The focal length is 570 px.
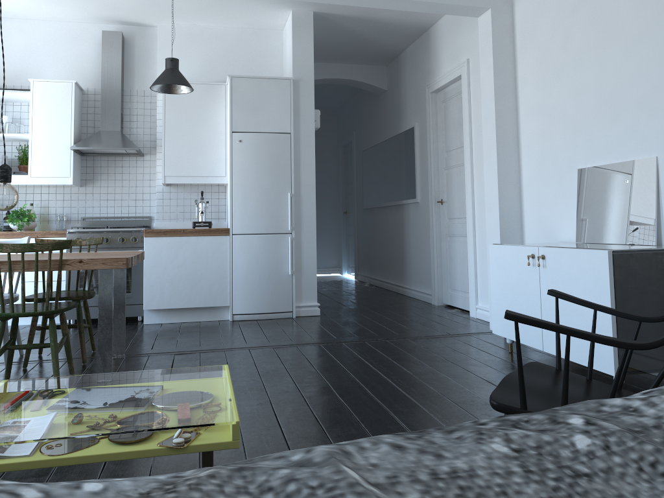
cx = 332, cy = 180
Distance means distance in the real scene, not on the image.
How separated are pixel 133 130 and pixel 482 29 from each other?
3731 millimetres

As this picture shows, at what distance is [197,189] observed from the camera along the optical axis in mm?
6113

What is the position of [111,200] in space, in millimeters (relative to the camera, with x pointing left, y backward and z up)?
(2339, -6048, -202)

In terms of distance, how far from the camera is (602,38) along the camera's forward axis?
3.69 metres

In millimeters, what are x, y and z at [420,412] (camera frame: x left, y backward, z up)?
(-413, -2662, -1080)

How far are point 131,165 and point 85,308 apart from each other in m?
2.35

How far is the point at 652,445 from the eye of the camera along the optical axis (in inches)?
7.6

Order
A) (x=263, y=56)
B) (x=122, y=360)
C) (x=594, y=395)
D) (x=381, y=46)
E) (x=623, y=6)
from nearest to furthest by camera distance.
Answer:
(x=594, y=395), (x=623, y=6), (x=122, y=360), (x=263, y=56), (x=381, y=46)

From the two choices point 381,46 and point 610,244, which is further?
point 381,46

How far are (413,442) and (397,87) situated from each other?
7.49m

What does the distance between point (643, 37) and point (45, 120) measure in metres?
5.18

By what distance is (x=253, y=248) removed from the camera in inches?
216

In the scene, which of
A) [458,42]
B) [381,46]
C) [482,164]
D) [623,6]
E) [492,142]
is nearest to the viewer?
[623,6]

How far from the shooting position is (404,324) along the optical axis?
5050mm

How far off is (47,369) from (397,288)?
4.67 m

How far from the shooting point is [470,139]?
17.9ft

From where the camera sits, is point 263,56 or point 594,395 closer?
point 594,395

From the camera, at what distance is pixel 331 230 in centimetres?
1068

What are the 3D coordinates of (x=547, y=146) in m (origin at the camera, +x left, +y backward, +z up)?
(-1.61, -4.27, 0.25)

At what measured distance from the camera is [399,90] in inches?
293

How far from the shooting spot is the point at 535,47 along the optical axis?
4.43 meters

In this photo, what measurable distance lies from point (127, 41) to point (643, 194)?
17.1 feet
